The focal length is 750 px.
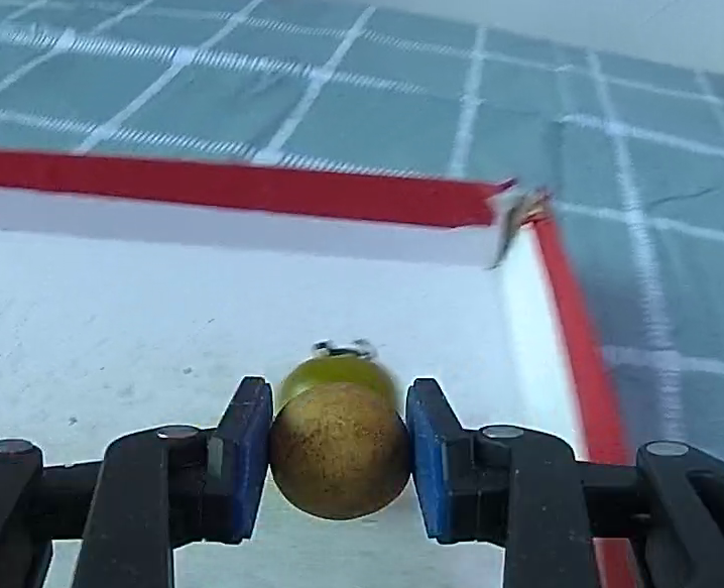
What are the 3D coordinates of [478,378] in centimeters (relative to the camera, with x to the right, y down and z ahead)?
(3.8, 2.8, 24.7)

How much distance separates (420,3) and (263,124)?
0.79 m

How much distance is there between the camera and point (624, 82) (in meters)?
0.51

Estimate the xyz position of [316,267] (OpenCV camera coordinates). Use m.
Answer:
(-0.017, -0.010, 0.286)

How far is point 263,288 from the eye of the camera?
10.77 inches

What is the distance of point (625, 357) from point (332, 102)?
23.9 cm

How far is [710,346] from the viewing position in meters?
0.27

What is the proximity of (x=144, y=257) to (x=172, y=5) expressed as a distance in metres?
0.36

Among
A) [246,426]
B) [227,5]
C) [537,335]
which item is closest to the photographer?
[246,426]

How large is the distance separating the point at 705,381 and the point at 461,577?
0.13 metres

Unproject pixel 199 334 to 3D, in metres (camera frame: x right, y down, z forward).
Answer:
(-0.055, 0.014, 0.253)

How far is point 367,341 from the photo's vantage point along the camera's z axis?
25.8 cm

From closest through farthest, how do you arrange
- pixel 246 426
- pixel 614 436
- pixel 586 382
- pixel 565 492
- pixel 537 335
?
pixel 565 492 → pixel 246 426 → pixel 614 436 → pixel 586 382 → pixel 537 335

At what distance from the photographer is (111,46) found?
47.1 cm

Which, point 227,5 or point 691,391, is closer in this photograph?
point 691,391

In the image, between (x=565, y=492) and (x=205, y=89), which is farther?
(x=205, y=89)

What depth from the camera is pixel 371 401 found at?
131 millimetres

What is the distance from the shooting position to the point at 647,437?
0.761ft

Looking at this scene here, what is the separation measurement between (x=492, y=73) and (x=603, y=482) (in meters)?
0.44

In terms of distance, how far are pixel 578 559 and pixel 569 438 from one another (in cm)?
14.4

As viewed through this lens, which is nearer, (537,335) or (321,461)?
(321,461)

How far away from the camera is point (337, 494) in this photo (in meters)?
0.13

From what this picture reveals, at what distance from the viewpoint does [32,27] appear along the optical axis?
0.49m
